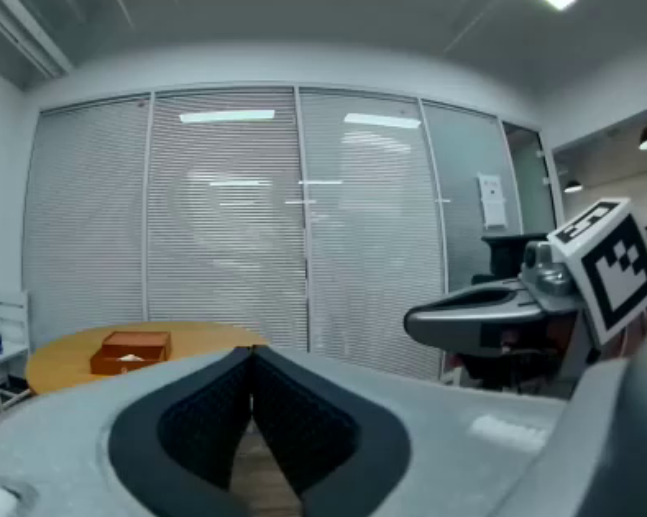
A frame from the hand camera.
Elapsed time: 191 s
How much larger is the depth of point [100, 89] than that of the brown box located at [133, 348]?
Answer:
Taking the brown box located at [133, 348] as the reference, point [100, 89] is farther away by 0.45 metres.
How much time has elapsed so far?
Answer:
191 seconds have elapsed.
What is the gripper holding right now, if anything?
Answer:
Nothing that can be seen
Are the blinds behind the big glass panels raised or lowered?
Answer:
The blinds are lowered.
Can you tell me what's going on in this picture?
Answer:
A dark gripper is in the foreground of an office-like room, with a round wooden table on the left, a wall of glass panels with blinds behind it, and a grey device carrying a black-and-white marker cube on the right.
